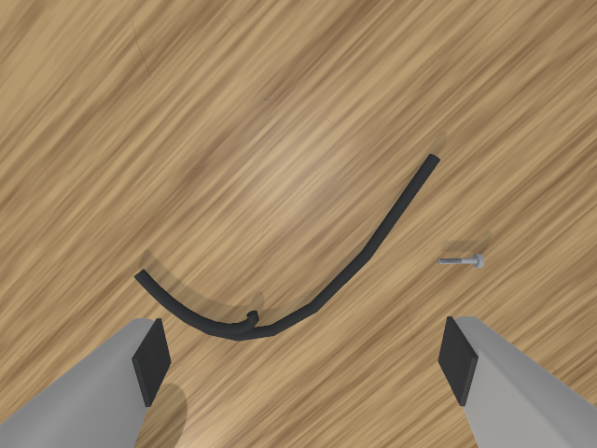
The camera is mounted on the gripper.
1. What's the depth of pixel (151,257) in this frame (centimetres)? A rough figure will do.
about 17 cm
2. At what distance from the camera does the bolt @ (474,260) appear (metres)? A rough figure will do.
about 0.16 m
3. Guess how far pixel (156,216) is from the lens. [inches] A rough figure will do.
about 6 in
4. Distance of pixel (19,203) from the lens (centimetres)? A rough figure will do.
about 16 cm
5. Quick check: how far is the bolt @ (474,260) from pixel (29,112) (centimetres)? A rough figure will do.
about 23 cm
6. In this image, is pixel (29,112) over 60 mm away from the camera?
yes
